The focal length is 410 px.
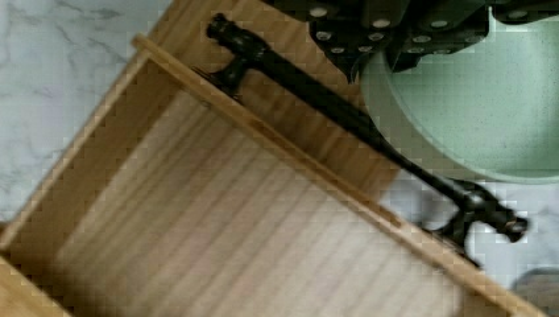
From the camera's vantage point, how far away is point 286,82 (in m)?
0.350

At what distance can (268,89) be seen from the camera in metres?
0.419

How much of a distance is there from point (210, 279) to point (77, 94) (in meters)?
0.255

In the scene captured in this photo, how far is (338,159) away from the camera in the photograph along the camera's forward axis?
0.407m

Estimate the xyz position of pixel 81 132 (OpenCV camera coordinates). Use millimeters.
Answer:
(-162, -17, 323)

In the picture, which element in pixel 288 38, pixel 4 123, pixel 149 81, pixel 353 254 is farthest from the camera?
pixel 4 123

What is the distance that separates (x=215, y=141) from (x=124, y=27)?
18.1cm

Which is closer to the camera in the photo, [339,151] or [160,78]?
[160,78]

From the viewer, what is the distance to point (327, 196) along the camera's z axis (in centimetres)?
39.3

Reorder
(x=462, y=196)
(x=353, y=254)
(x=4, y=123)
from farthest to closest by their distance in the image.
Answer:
1. (x=4, y=123)
2. (x=353, y=254)
3. (x=462, y=196)

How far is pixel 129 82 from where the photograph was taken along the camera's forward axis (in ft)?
1.077

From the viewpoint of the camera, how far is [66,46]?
46.4 cm

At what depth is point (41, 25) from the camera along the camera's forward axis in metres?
0.469

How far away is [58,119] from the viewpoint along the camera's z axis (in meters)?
0.453

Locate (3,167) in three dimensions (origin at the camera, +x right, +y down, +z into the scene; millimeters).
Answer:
(-312, 14, 449)

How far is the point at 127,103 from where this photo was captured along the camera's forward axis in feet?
1.130

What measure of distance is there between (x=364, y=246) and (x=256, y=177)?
0.122 m

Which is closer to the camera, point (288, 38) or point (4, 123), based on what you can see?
point (288, 38)

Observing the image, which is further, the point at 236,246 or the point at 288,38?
the point at 288,38

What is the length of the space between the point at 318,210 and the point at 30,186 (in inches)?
12.37

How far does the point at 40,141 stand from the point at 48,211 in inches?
5.81

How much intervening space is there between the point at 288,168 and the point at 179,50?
17.1 centimetres

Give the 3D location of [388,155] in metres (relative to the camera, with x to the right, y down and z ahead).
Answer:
(0.087, 0.001, 0.344)
